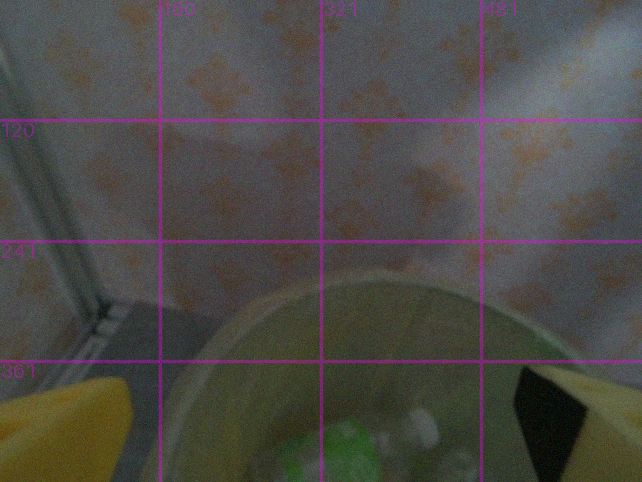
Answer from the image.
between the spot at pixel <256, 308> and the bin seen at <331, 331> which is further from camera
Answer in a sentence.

The bin seen at <331, 331> is the more distant one.

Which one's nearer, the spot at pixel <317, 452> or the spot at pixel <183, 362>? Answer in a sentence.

Pretty sure it's the spot at pixel <317, 452>.

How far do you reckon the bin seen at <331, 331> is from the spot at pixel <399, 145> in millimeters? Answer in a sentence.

That's roughly 183 millimeters.

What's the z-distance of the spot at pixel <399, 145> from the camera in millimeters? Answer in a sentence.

I'd estimate 364 millimeters.

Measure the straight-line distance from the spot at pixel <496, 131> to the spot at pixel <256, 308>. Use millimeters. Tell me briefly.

Around 254 millimeters.

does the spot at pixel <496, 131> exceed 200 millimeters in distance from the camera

yes

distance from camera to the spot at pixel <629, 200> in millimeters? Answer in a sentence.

I'd estimate 357 millimeters.

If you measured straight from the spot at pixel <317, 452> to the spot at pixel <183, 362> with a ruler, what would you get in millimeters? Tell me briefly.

Around 281 millimeters.

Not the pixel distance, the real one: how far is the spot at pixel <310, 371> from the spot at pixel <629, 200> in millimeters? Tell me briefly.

Roughly 326 millimeters.

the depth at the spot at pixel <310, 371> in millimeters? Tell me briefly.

Roughly 320 millimeters.

